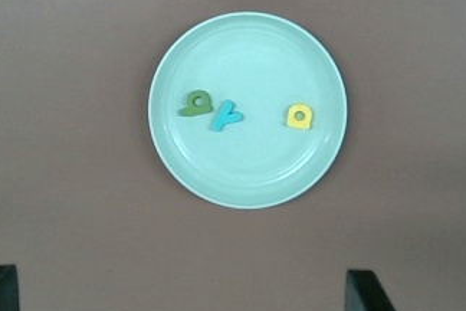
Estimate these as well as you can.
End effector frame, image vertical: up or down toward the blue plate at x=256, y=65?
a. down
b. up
b.
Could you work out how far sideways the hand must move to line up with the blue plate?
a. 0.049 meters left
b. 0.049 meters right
b.
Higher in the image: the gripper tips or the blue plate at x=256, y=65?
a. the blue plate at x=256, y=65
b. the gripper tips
a.
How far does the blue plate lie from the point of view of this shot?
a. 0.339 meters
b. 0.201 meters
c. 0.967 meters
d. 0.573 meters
d.
